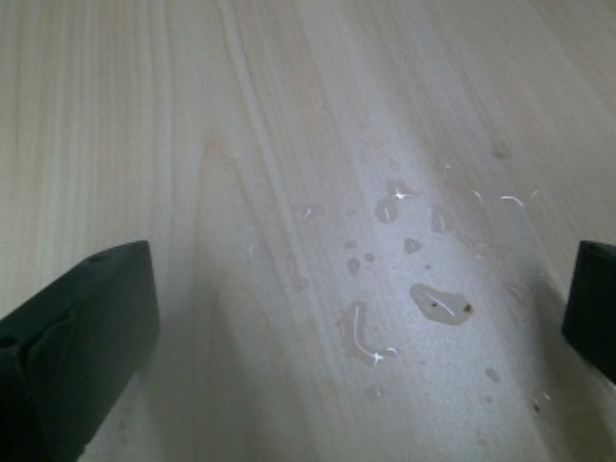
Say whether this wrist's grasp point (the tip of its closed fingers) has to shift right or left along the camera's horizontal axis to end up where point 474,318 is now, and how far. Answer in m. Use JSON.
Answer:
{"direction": "right", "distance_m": 0.026}

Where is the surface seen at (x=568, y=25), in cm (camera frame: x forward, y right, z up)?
(14.0, 9.0, 7.1)

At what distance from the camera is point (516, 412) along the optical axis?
8.7 centimetres

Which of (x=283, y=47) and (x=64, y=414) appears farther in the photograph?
(x=283, y=47)

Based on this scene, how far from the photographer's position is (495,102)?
0.411 ft

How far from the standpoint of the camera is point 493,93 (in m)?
0.127

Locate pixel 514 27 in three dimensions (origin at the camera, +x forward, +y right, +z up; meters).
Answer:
(0.140, 0.071, 0.070)

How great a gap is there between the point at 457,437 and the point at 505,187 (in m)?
0.065

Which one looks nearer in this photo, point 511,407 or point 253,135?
point 511,407

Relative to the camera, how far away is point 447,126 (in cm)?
12.2

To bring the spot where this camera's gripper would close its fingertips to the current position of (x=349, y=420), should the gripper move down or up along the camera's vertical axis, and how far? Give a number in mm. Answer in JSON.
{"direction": "down", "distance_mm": 33}

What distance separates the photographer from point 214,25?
0.144 m

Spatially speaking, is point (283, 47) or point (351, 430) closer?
point (351, 430)

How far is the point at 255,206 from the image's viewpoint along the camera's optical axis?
111 mm

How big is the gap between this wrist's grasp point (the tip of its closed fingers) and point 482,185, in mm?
39

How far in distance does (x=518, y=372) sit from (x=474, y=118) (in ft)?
0.238

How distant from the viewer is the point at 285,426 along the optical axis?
0.287 ft

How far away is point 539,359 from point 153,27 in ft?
0.503

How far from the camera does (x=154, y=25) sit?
0.475 ft

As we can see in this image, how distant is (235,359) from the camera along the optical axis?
0.309ft

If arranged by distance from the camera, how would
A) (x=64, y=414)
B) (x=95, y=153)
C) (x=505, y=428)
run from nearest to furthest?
(x=64, y=414) < (x=505, y=428) < (x=95, y=153)

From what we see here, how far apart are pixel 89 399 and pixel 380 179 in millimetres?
83

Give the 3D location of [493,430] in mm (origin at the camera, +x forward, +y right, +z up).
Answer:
(86, 39, -42)

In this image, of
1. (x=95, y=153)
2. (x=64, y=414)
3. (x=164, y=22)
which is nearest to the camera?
(x=64, y=414)

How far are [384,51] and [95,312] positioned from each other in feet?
0.380

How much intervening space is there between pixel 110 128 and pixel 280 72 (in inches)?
2.12

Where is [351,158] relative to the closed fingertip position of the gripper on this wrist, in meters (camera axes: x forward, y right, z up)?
(0.005, -0.001, 0.027)
